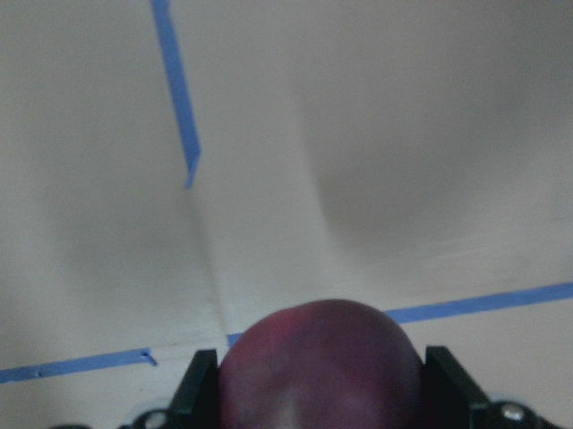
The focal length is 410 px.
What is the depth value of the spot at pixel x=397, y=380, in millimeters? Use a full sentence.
The camera is separated from the spot at pixel x=397, y=380 by 129 mm.

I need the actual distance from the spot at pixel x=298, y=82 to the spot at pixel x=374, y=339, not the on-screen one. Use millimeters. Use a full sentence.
The straight-line distance between the spot at pixel x=298, y=82 and the spot at pixel x=374, y=339 is 138 mm.

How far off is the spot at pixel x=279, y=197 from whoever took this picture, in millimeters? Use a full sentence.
From the viewpoint of this photo, the spot at pixel x=279, y=197 is 232 mm away.

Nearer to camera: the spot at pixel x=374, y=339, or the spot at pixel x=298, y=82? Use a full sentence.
Of the spot at pixel x=374, y=339 and the spot at pixel x=298, y=82, nearest the camera position is the spot at pixel x=374, y=339.

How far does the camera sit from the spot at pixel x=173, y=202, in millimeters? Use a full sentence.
The estimated depth of the spot at pixel x=173, y=202 from the camera is 238 mm.

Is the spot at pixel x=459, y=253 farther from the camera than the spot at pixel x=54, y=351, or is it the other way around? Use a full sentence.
Between the spot at pixel x=459, y=253 and the spot at pixel x=54, y=351, the greater distance from the camera belongs to the spot at pixel x=54, y=351.

